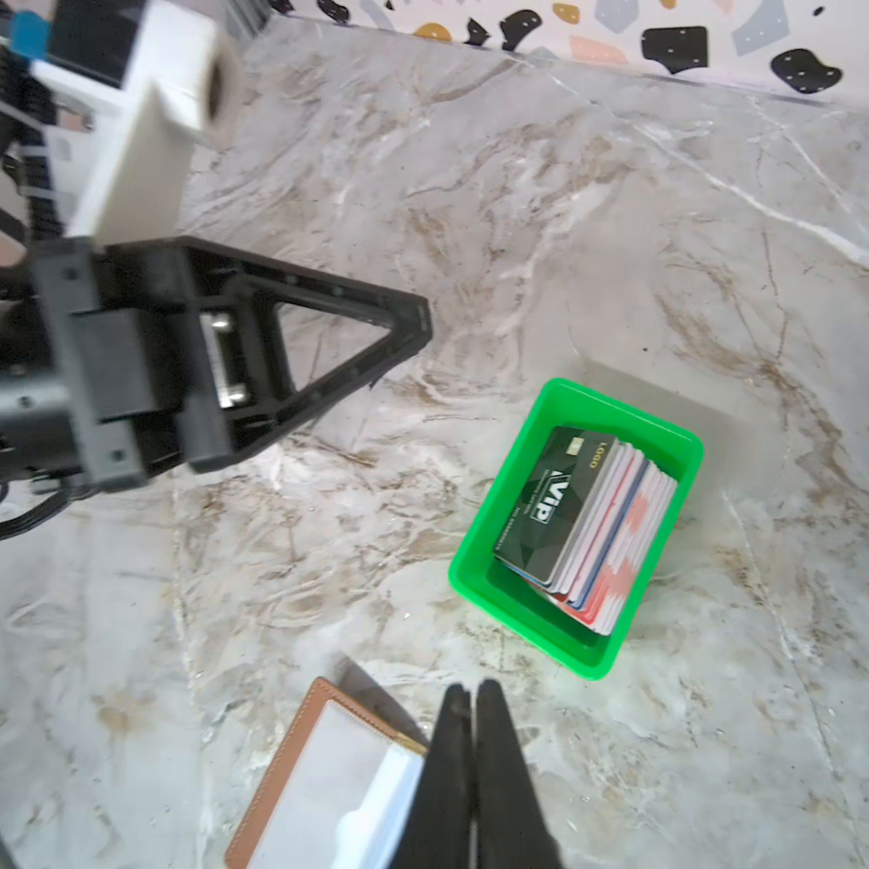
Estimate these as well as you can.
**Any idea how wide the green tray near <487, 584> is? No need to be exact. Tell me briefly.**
Something like 0.10 m.

